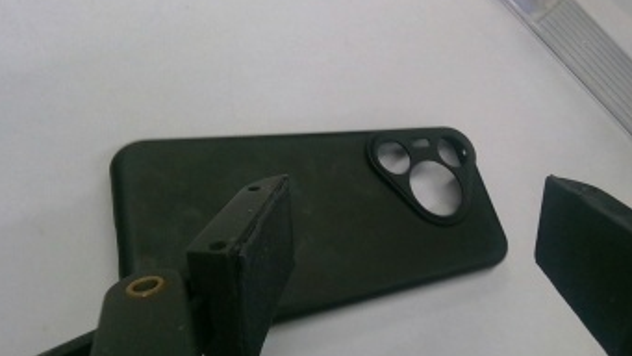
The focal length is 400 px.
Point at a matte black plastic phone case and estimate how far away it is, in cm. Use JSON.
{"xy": [375, 249], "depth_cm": 16.8}
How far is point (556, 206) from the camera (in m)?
0.099
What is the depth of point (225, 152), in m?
0.160
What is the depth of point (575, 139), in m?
0.274
